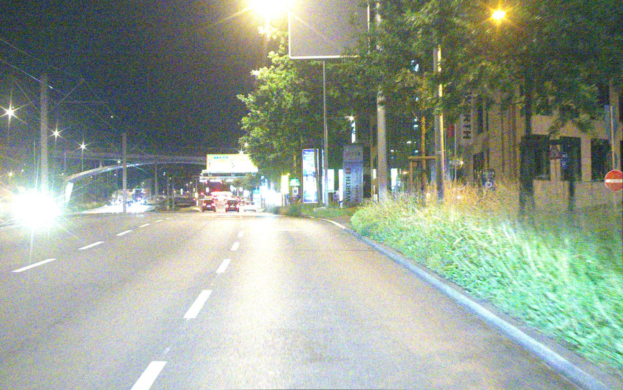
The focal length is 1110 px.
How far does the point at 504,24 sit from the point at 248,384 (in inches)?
348

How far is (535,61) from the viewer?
15.6 m

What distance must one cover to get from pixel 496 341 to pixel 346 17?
23.1 metres

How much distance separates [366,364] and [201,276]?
8762 mm

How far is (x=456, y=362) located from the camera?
9.44 meters

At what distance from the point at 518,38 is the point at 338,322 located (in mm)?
5429

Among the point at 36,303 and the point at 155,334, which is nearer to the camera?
the point at 155,334

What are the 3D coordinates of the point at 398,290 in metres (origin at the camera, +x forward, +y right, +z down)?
(15.62, 1.25, 1.38)

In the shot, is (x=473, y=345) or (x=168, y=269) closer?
(x=473, y=345)

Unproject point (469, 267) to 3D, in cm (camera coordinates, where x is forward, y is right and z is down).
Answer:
(1458, 209, 100)

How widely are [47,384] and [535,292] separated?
16.5 feet

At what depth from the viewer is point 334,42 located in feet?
107

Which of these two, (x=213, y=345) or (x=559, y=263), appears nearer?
(x=213, y=345)

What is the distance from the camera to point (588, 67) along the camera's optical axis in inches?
585

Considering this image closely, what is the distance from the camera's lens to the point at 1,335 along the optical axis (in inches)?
424

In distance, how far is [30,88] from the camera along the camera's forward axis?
57168 mm

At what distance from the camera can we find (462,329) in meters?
11.4

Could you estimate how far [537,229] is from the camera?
40.5 ft

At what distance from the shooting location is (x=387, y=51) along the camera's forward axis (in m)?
28.2

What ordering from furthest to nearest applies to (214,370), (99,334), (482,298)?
(482,298) → (99,334) → (214,370)

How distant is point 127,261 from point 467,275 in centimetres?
777

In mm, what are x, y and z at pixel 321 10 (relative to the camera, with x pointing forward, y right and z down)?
(32802, 347, -5277)

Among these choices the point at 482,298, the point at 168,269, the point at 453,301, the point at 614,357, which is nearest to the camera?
the point at 614,357
